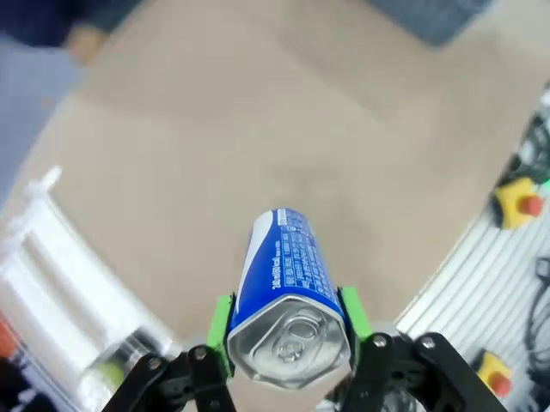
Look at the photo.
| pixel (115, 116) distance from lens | 38.3 centimetres |
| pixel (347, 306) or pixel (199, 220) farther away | pixel (199, 220) |
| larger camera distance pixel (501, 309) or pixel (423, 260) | pixel (501, 309) |
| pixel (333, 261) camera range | 37.9 centimetres |
